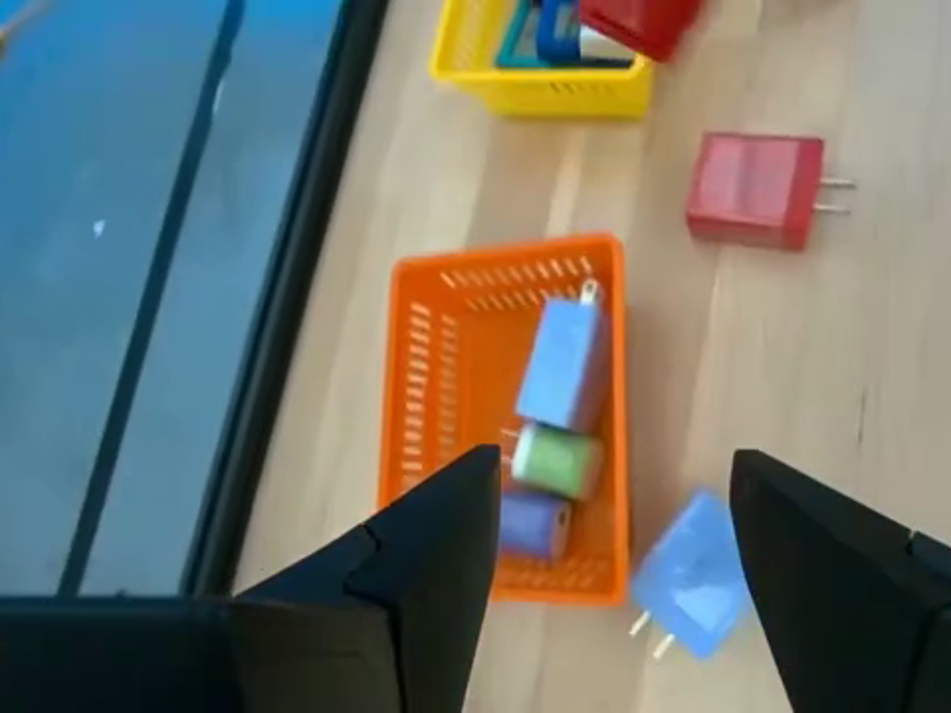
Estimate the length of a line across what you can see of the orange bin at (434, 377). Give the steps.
Real span ≈ 15.5 cm
Edge pixels: (505, 244), (505, 601)
Span in the image = 601 - 244 = 357 px
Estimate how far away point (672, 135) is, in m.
0.338
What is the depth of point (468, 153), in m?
0.378
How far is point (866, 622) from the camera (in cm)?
6.7
